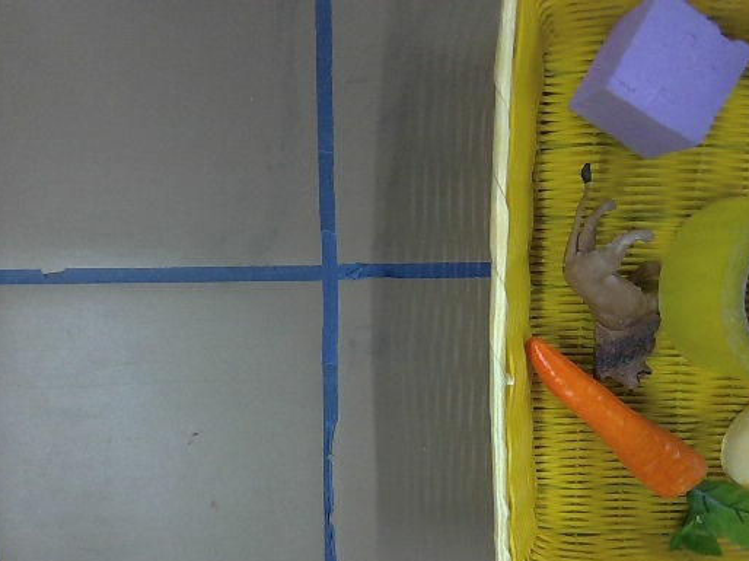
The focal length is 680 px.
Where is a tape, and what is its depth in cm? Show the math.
Pixel: (708, 263)
Opposite edges: (734, 198), (734, 376)
Apparent size = 376 - 198 = 178 px
True size ≈ 10.1 cm
Depth = focal length * true size / apparent size = 680 * 10.1 / 178 = 38.6 cm
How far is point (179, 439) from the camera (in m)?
0.456
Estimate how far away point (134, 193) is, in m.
0.428
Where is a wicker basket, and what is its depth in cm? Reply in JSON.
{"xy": [579, 523], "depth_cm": 45.1}
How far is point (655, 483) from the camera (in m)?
0.418
